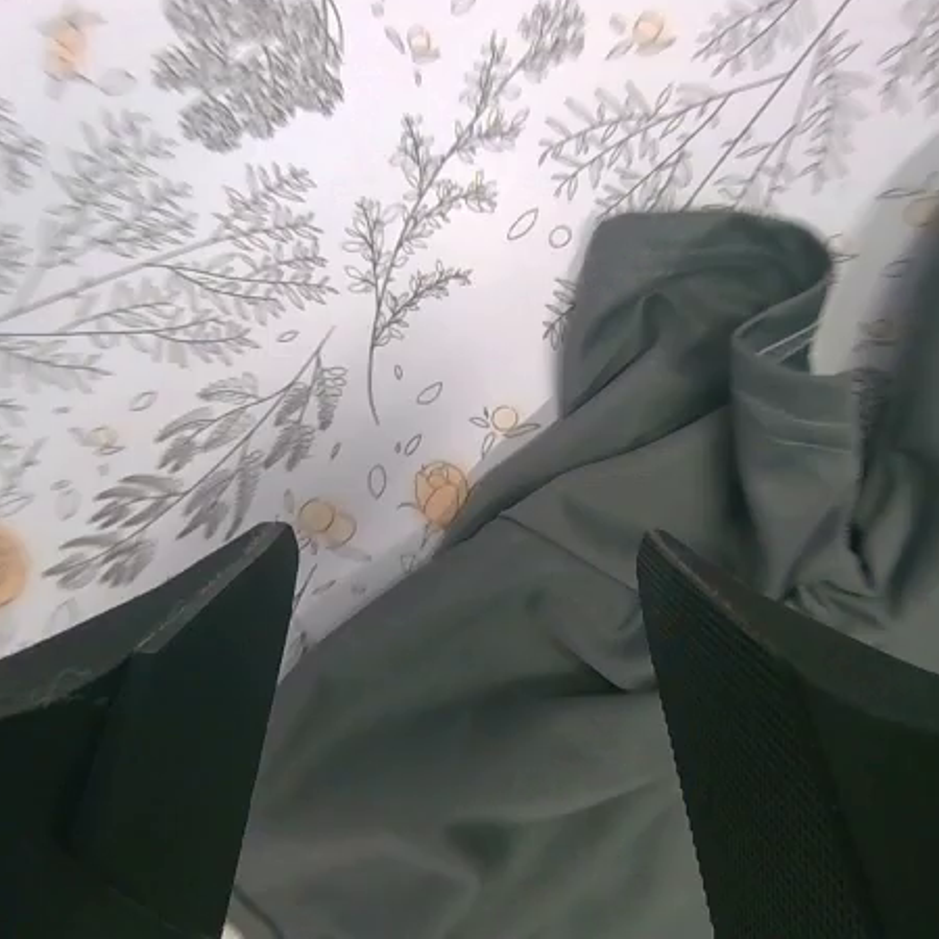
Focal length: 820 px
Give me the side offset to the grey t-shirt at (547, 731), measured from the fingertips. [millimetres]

Approximately 27 millimetres right.

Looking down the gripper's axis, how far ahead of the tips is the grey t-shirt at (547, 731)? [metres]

0.015 metres in the pointing direction.

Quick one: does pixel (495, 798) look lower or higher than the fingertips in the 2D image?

Pixel (495, 798) is lower in the 2D image.

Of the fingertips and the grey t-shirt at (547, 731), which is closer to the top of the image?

The fingertips are nearer the top of the image than the grey t-shirt at (547, 731).

